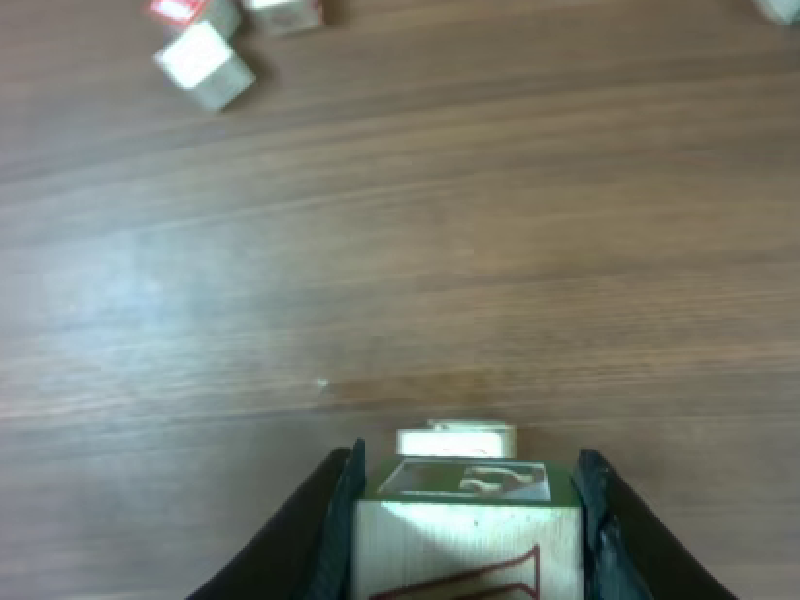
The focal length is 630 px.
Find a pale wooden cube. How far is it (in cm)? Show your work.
Position in the image: (199, 63)
Edge pixels: (181, 88), (230, 47)
Size in pixels = sqrt((230 - 181)^2 + (88 - 47)^2) = 64 px
True size ≈ 3.4 cm
Depth = focal length * true size / size in pixels = 630 * 3.4 / 64 = 33.5 cm
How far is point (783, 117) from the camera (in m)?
0.326
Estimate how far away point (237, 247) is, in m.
0.343
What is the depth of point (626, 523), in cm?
7.0
